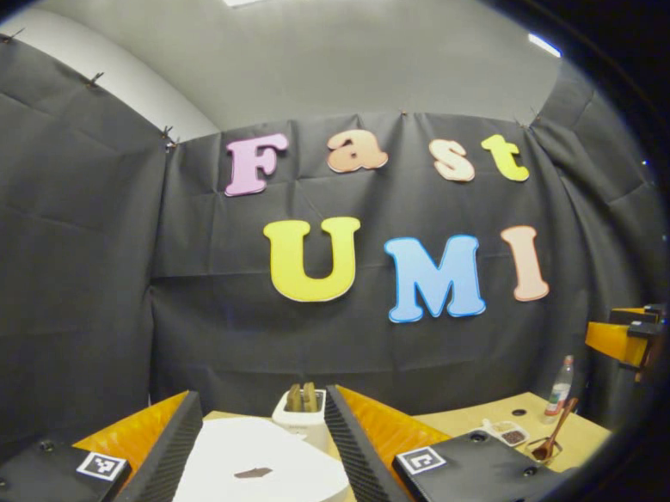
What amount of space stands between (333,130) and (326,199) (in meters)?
0.44

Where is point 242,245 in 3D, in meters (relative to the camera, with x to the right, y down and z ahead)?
(-0.356, -0.027, 1.018)

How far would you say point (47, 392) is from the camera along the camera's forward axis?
1.109 feet

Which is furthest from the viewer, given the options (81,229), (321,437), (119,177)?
(119,177)

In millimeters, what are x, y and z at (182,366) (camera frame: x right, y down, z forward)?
(-562, 510, 847)

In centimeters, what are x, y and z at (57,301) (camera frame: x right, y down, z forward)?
(-79.7, 15.4, 48.1)

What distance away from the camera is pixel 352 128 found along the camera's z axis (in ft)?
3.91

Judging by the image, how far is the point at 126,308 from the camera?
775mm

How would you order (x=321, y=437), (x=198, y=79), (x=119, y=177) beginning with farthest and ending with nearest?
(x=198, y=79), (x=119, y=177), (x=321, y=437)

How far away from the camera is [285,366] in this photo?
85.7cm

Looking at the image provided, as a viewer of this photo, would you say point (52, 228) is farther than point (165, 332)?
No

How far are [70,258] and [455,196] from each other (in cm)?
143.1

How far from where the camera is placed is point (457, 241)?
0.97 meters

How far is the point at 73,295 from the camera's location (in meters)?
0.55

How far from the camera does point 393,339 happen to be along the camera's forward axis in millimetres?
886

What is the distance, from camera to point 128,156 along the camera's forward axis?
2.933 feet

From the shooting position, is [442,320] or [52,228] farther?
[442,320]

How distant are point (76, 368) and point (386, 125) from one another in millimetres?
1663

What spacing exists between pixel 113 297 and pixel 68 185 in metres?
0.51

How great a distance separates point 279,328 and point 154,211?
0.83m

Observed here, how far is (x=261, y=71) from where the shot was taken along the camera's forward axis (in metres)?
2.10

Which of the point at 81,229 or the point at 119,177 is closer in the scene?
the point at 81,229

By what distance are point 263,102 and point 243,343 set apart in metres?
2.80
